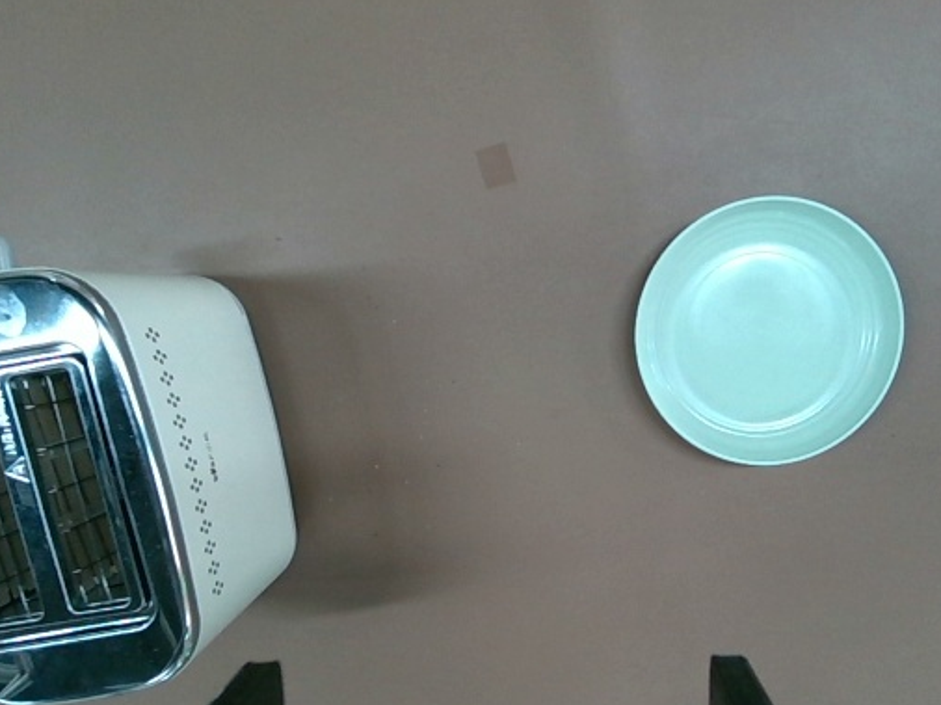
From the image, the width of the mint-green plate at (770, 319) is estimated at 19.8 centimetres.
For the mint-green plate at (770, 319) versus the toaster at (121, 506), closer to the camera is the toaster.
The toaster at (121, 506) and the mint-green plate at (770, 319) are 44.9 centimetres apart.
